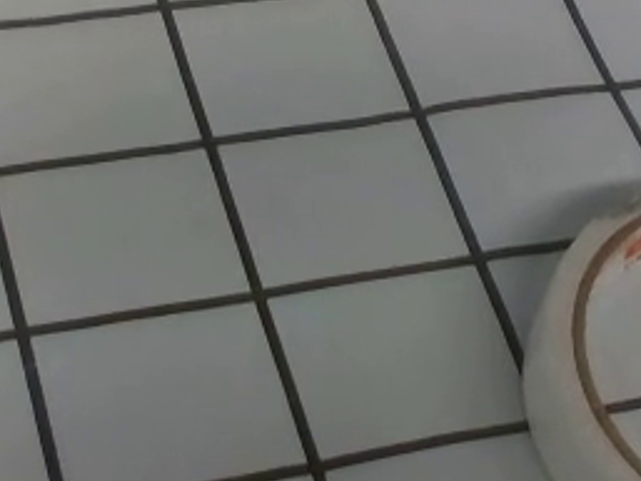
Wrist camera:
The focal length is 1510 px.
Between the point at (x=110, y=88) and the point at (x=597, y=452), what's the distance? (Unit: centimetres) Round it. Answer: Roughly 14 centimetres.
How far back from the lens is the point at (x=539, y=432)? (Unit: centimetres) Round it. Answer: The depth is 31 centimetres.
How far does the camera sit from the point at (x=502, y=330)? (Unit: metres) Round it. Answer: It's about 0.33 metres away.
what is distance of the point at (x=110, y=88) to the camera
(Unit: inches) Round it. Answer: The depth is 14 inches.
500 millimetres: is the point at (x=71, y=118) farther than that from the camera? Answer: No.
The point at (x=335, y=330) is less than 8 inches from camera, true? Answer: No.
